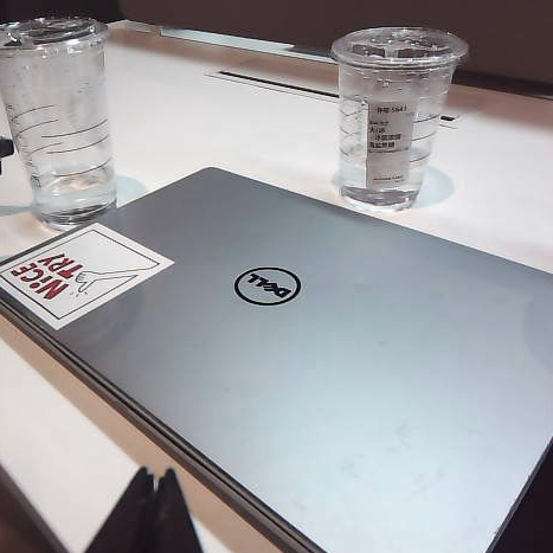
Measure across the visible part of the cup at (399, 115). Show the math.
Actual size ~ 13.4 cm
Edges: (399, 27), (399, 209)
Apparent size = 209 - 27 = 182 px
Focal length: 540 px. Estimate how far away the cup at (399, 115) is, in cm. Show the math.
Distance from the camera = focal length * actual size / apparent size = 540 * 13.4 / 182 = 39.8 cm
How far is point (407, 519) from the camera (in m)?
0.199
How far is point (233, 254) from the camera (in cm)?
35.2
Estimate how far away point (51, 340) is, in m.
0.298
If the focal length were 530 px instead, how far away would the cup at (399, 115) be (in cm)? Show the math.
Distance from the camera = focal length * actual size / apparent size = 530 * 13.4 / 182 = 39.0 cm
